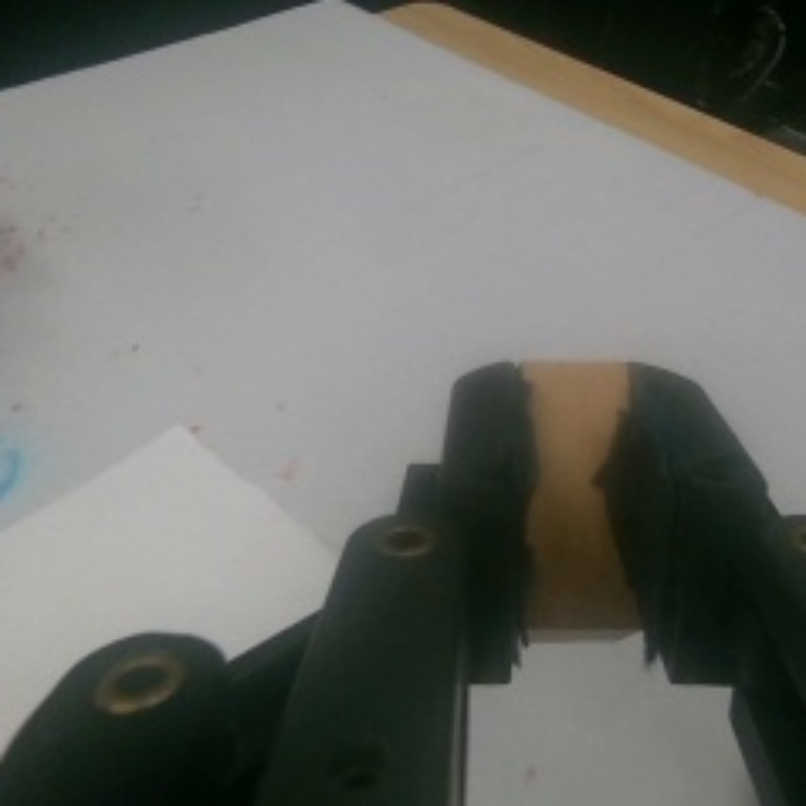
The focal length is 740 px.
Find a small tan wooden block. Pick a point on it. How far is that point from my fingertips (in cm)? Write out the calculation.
Where the fingertips would meet: pixel (568, 449), depth ≈ 11.2 cm
Small tan wooden block: pixel (584, 601), depth ≈ 8.8 cm
Forward = object depth - fingertip depth = 8.8 - 11.2 = -2.4 cm
Right of the fingertips ≈ 0.0 cm
Down from the fingertips ≈ 1.7 cm
Straight-line distance = sqrt(forward^2 + right^2 + down^2) = sqrt((-2.4)^2 + 0.0^2 + 1.7^2) = 2.9 cm
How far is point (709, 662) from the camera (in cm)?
7.9
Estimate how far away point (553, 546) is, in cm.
9.0
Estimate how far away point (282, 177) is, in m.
0.40
